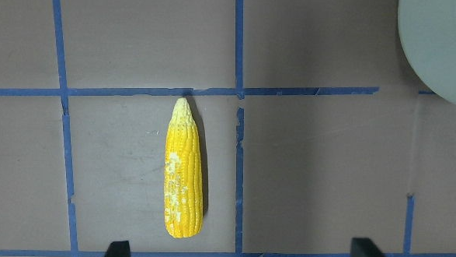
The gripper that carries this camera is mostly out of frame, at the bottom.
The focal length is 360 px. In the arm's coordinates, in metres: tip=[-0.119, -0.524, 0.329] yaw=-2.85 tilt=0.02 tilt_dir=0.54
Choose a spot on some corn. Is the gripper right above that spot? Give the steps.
Corn: at (182, 158)
Spot straight below the gripper: (224, 132)
Error right in the image ≈ -0.055 m
Error up in the image ≈ -0.026 m
Image right, in the arm's axes = (cos(yaw), sin(yaw)) = (cos(-2.85), sin(-2.85)) = (-0.958, -0.287)
Image up, in the arm's axes = (-sin(yaw), cos(yaw)) = (0.287, -0.958)
Move = error right * image right + error up * image up = -0.055 * (-0.958, -0.287) + (-0.026) * (0.287, -0.958) = (0.045, 0.041) m
Goal = tip + move = (-0.119, -0.524) + (0.045, 0.041) = (-0.074, -0.483) m
Distance to move = sqrt(0.045^2 + 0.041^2) = 0.061 m
Lined up (within 0.02 m)? 0.061 >= 0.02, so no
